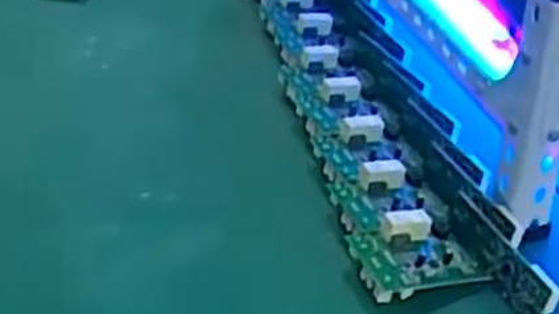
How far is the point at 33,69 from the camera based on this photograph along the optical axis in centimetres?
84.7

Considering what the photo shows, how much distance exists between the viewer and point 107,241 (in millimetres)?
584

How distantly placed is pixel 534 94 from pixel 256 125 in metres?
0.24

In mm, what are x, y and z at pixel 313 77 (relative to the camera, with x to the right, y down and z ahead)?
(27, -64, 719)

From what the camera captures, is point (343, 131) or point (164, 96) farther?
point (164, 96)

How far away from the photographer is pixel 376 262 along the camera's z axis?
561mm

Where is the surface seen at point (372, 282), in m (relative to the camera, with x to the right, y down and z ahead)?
(0.057, 0.077, 0.554)

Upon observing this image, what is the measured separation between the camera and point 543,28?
50.7 cm

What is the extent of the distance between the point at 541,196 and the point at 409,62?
0.668ft

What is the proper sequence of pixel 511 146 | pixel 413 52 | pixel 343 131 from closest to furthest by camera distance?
1. pixel 511 146
2. pixel 343 131
3. pixel 413 52

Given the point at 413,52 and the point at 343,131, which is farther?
the point at 413,52

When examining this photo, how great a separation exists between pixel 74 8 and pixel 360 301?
45.2cm

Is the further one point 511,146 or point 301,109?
point 301,109

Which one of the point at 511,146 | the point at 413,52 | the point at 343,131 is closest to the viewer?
the point at 511,146

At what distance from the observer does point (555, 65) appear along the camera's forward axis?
520 millimetres

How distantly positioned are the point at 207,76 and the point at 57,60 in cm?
15.4

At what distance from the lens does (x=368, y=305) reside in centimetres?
55.4

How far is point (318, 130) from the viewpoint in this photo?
67.2 centimetres

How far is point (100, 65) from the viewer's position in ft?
2.66

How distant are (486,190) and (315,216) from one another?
4.53 inches

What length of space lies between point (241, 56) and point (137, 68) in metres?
0.10

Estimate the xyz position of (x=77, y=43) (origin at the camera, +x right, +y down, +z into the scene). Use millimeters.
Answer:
(-187, -105, 813)

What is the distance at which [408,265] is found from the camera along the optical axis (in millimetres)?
555
